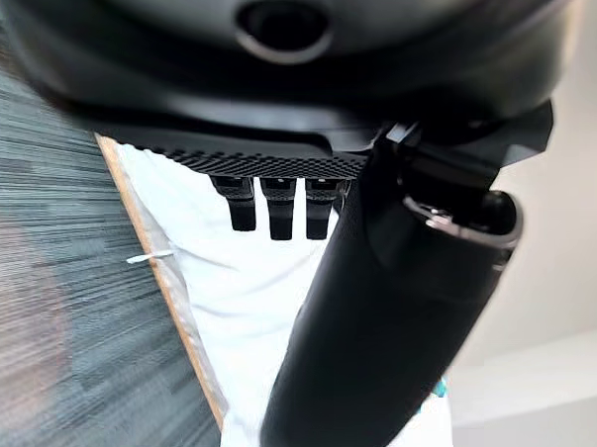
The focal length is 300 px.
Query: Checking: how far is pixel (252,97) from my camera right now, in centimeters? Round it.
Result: 5
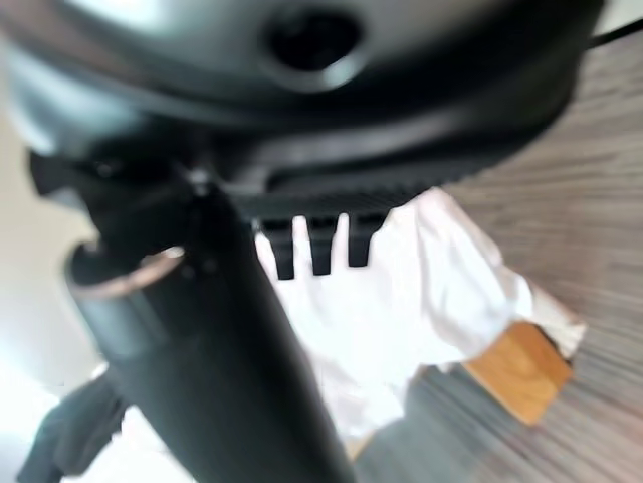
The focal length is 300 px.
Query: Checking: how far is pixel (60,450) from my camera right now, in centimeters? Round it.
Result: 52
